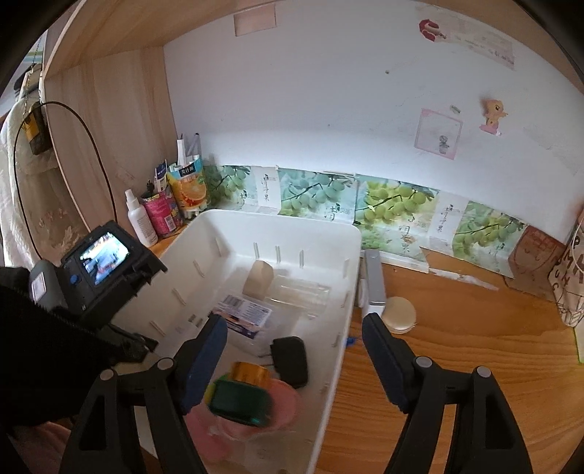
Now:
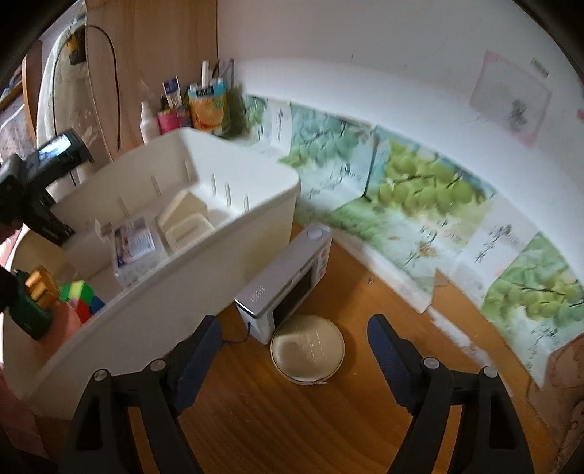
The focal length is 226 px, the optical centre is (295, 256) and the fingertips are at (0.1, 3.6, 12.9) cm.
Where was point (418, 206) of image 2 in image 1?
[393, 216]
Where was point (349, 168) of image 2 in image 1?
[339, 206]
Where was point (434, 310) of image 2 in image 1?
[432, 268]
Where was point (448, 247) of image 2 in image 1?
[419, 231]
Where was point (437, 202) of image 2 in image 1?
[405, 209]
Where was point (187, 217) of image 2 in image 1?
[272, 279]
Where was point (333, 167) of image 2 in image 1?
[325, 209]
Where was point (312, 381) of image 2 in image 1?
[412, 324]
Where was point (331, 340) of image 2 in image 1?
[406, 303]
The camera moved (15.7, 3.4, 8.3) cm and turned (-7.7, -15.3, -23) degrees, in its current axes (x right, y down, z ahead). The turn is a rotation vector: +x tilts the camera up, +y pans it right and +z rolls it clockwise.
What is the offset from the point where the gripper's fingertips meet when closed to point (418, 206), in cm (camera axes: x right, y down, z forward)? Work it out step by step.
Same point in image 1: (393, 216)
Lens distortion: large, but it mostly cancels out here
Without the rotation = (393, 216) rotated by (7.7, 15.3, 23) degrees = (496, 239)
Shift in x = 496 - 418 = 78 px
Pixels from centre = 496 - 295 = 201 px
Depth = (focal length * move right - pixels from centre * move ahead) / shift = (226 * 15.7 - 201 * 8.3) / 78 = (3548.2 - 1668.3) / 78 = 1879.9 / 78 = 24.1 cm
Right of the camera ~ 14.9 cm
Down from the camera ~ -6.1 cm
Offset = (right, down, depth) - fingertips = (14.9, -6.1, 24.1) - (0.1, 3.6, 12.9) = (14.8, -9.7, 11.2) cm
Would closing now pinch that exact spot? no
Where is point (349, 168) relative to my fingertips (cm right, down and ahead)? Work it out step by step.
Same point in image 1: (339, 206)
Lens distortion: small
Without the rotation = (339, 206) rotated by (7.7, 15.3, 23) degrees = (434, 204)
Shift in x = 434 - 349 = 85 px
Pixels from centre = 434 - 295 = 139 px
Depth = (focal length * move right - pixels from centre * move ahead) / shift = (226 * 15.7 - 139 * 8.3) / 85 = (3548.2 - 1153.7) / 85 = 2394.5 / 85 = 28.2 cm
Right of the camera ~ 7.3 cm
Down from the camera ~ -11.9 cm
Offset = (right, down, depth) - fingertips = (7.3, -11.9, 28.2) - (0.1, 3.6, 12.9) = (7.2, -15.5, 15.3) cm
Would closing now pinch that exact spot? no
